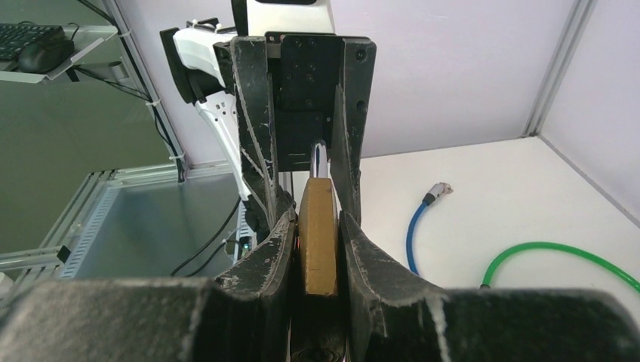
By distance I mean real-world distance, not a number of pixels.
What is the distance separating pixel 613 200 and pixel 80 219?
124.6cm

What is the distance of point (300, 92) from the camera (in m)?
0.219

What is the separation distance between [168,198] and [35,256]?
11.28 inches

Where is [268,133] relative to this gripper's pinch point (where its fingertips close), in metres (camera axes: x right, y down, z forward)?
(-0.031, -0.046, 0.046)

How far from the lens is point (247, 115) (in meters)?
0.196

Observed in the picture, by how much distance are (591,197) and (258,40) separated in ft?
2.782

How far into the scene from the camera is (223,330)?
3.4cm

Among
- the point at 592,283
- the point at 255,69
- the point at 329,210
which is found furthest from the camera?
the point at 592,283

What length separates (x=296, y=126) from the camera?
0.232m

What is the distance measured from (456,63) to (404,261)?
1.697 feet

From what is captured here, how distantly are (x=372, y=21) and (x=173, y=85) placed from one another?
0.481 meters

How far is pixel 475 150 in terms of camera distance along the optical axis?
887mm

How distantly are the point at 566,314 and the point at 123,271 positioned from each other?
79.0 centimetres

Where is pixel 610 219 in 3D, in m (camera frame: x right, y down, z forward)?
(0.607, 0.080, 0.678)

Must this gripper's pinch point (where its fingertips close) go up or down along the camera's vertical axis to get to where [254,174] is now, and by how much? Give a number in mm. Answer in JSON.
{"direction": "up", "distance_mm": 22}

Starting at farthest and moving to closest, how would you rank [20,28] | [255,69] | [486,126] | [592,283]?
[486,126] → [20,28] → [592,283] → [255,69]

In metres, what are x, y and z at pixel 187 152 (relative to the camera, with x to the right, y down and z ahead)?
(-0.365, -0.077, 0.879)

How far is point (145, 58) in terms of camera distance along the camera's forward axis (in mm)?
707

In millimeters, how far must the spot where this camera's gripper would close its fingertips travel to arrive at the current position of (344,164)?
58

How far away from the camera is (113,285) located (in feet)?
0.115

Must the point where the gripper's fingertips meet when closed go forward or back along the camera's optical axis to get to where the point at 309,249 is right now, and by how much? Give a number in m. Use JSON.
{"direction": "back", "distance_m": 0.052}

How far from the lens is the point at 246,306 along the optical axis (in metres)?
0.033

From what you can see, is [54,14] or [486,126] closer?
[54,14]

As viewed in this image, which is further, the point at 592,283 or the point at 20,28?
the point at 20,28

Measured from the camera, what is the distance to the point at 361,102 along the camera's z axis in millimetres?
208

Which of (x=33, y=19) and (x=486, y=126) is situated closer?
(x=33, y=19)

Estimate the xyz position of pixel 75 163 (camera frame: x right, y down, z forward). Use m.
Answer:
(-1.110, -0.080, 1.446)
